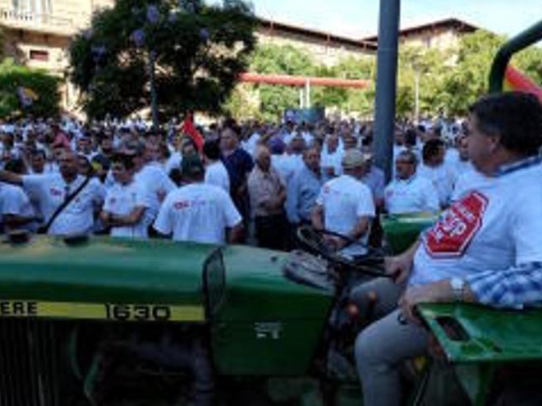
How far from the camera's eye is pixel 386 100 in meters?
7.39

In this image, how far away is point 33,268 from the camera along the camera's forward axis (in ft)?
10.7

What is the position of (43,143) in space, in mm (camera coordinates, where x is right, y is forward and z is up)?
(-4709, 15055, 1222)

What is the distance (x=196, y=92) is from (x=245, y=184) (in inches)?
288

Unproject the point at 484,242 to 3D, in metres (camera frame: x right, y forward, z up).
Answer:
(0.79, 2.66, -0.15)

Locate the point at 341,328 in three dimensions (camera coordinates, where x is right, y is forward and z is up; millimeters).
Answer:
(312, 3211, -558)

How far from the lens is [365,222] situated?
20.7 feet

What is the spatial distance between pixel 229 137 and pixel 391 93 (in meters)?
2.63

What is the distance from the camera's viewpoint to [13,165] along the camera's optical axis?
25.3 ft

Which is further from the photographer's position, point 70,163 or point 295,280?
point 70,163

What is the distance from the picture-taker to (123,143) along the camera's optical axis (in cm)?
753

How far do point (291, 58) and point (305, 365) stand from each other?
170 feet

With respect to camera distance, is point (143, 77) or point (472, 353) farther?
point (143, 77)

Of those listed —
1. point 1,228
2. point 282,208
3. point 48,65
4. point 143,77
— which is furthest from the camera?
point 48,65

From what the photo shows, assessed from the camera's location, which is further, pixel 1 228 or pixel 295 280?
pixel 1 228

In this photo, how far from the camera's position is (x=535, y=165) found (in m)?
2.64

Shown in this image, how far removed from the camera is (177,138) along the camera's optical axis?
15463 millimetres

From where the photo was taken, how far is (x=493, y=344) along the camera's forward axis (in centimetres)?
221

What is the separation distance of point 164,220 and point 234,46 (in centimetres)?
1103

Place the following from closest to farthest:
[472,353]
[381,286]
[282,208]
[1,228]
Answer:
[472,353] < [381,286] < [1,228] < [282,208]

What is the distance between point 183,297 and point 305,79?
142 ft

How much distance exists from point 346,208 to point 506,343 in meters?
4.17

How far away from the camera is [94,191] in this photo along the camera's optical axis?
703cm
